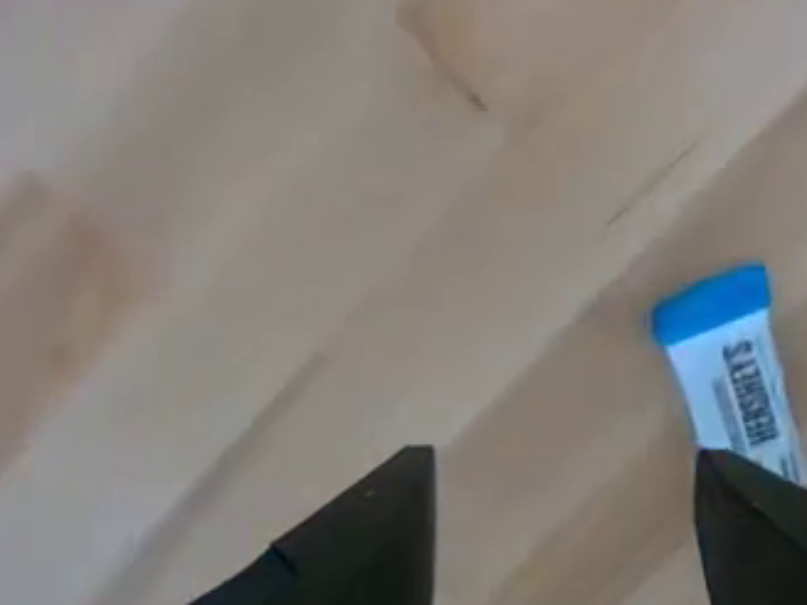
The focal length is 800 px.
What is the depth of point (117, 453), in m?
0.229
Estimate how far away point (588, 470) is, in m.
0.241
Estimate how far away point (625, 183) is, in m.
0.216
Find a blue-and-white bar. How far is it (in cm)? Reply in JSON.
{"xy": [736, 374], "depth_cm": 22.3}
